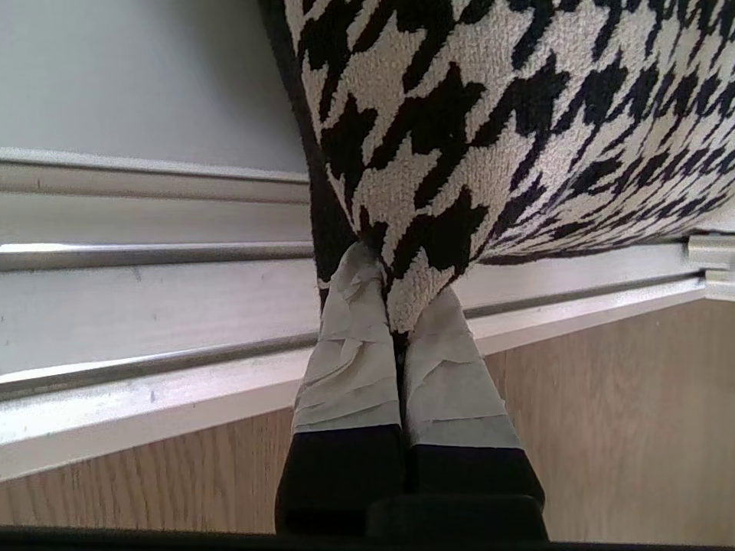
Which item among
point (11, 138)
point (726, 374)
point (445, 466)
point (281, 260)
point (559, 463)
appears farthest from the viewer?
point (726, 374)

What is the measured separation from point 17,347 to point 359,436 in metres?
0.138

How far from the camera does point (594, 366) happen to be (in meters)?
0.606

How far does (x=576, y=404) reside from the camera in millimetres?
580

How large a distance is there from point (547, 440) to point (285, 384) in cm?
40.4

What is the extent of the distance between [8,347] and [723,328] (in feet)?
3.732

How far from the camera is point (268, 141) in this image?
0.210 meters

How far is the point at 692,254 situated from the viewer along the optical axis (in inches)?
22.21

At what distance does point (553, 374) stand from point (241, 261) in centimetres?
42.9

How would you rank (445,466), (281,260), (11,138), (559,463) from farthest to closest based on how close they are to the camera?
1. (559,463)
2. (281,260)
3. (11,138)
4. (445,466)

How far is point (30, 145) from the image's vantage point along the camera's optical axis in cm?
15.6

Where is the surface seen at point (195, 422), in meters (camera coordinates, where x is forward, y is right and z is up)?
(0.203, -0.072, -0.062)

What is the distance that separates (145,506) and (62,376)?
11.7cm

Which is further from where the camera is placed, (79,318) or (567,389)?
(567,389)

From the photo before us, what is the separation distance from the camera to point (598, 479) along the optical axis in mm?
632

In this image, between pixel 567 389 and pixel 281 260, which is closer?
pixel 281 260

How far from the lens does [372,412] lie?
9.0 centimetres

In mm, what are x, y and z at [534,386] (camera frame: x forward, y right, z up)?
(515, 169, -113)

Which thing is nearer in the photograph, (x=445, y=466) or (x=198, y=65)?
(x=445, y=466)

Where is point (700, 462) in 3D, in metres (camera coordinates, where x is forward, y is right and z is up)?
(0.938, 0.611, -0.345)

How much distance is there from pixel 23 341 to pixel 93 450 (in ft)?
0.154

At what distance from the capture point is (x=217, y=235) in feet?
0.672

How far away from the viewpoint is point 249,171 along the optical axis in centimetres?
21.0
